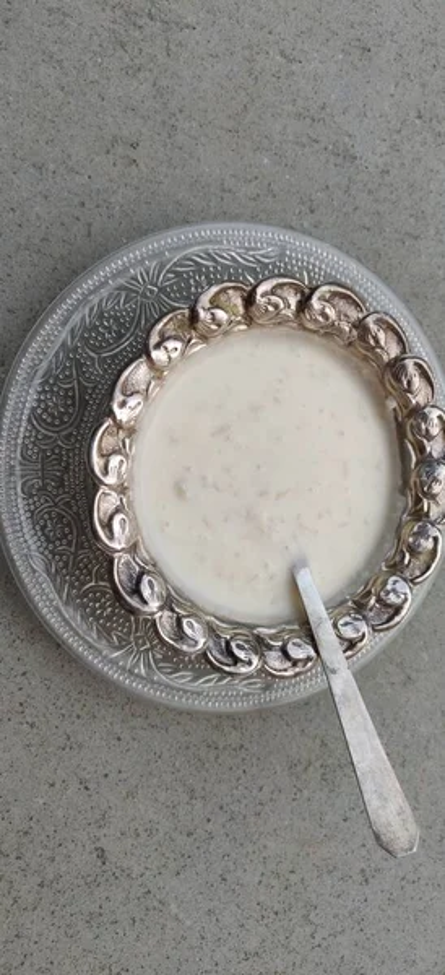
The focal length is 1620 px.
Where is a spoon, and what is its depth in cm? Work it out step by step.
Location: (361, 733)
Edges: (299, 561), (403, 853)
Apparent size = sqrt((403 - 299)**2 + (853 - 561)**2) = 310 px
Actual size ~ 9.8 cm
Distance from the camera = focal length * actual size / apparent size = 1620 * 9.8 / 310 = 51.2 cm
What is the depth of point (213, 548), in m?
0.509
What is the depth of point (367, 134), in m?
0.575
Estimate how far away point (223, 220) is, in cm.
56.1
